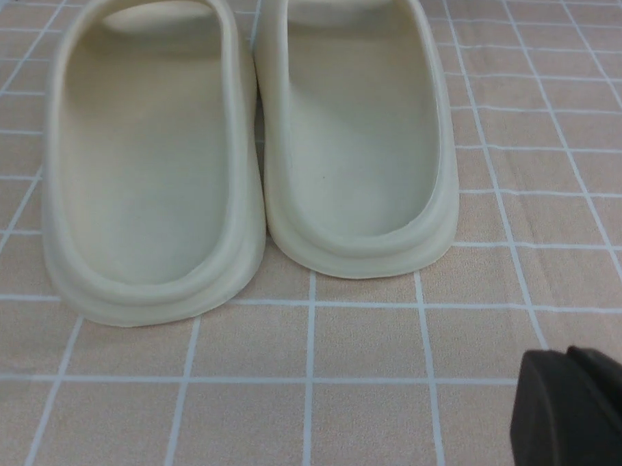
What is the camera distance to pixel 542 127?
39.3 cm

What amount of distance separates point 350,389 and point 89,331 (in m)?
0.117

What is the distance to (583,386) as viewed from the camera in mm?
99

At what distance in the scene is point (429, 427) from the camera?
0.774ft

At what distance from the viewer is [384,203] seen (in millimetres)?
306

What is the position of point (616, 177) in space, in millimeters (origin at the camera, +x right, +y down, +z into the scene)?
(175, -32, 353)

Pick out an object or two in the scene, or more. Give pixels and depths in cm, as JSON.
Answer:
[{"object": "cream slides", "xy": [356, 143], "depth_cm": 33.6}]

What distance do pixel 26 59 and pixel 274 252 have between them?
27.7 cm

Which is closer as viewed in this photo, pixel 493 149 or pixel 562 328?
pixel 562 328

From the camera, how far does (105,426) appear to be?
0.783 ft

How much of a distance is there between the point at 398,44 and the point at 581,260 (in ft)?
0.512

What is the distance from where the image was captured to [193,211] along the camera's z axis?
0.983 ft

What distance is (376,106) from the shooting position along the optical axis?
35.3 centimetres

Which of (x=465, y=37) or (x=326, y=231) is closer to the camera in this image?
(x=326, y=231)

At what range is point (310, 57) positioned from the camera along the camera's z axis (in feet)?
1.233

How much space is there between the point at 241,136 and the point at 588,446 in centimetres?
23.9

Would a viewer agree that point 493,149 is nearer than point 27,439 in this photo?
No

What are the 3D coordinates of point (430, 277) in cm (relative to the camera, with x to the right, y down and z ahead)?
(5.8, 2.1, 29.5)
